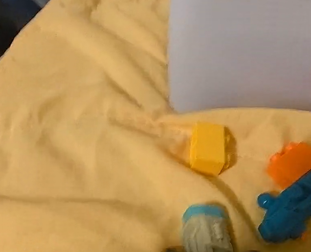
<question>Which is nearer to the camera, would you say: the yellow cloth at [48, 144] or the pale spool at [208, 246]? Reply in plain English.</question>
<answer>Between the pale spool at [208, 246] and the yellow cloth at [48, 144], the nearer to the camera turns out to be the pale spool.</answer>
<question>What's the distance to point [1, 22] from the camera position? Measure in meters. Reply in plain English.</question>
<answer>Along the camera's viewing axis, point [1, 22] is 0.691 m out.</answer>
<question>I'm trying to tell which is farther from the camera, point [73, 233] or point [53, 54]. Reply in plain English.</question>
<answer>Comparing how far point [73, 233] and point [53, 54] are from the camera, the farther is point [53, 54].</answer>
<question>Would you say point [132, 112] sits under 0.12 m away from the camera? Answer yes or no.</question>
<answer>no</answer>
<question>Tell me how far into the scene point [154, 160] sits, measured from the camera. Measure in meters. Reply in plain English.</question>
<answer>From the viewpoint of this photo, point [154, 160] is 0.187 m away.</answer>
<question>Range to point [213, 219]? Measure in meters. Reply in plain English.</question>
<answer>Point [213, 219] lies at roughly 0.144 m from the camera.</answer>
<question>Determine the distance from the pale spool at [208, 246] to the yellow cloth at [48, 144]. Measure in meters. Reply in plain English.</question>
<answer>The distance of the pale spool at [208, 246] from the yellow cloth at [48, 144] is about 0.131 m.</answer>
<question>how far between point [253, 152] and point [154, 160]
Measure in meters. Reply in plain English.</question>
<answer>The estimated distance from point [154, 160] to point [253, 152] is 0.066 m.</answer>
